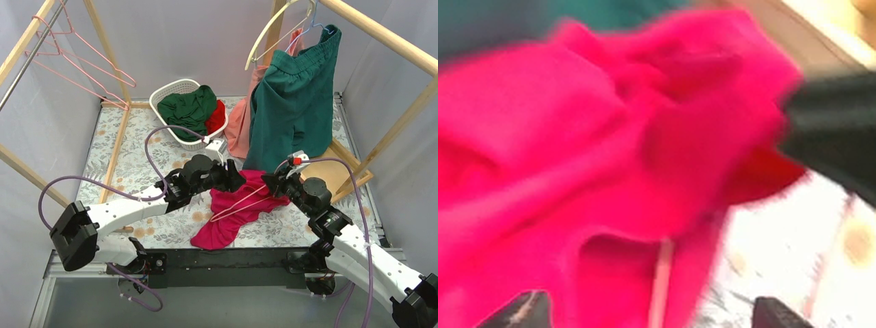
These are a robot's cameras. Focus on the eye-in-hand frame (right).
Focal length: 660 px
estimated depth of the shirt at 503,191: 22 cm
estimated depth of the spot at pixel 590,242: 26 cm
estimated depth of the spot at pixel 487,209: 22 cm
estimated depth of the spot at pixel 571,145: 25 cm
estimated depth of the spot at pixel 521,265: 22 cm
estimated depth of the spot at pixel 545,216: 24 cm
